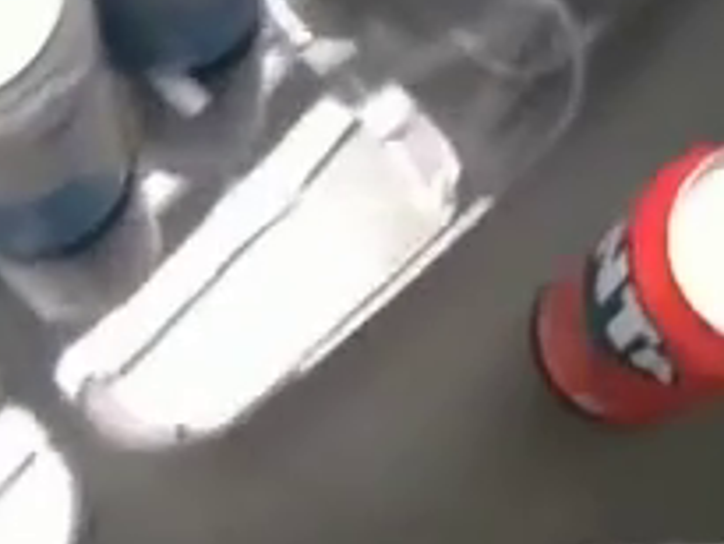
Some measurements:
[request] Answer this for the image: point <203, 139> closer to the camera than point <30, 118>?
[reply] no
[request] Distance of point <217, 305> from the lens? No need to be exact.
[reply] 40 centimeters
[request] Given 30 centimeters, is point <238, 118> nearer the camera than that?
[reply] no
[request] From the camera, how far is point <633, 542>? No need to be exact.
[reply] 40 centimeters
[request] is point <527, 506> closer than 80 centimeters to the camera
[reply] yes
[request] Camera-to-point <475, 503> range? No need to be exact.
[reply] 39 centimeters
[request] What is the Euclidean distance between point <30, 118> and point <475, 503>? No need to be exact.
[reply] 20 centimeters
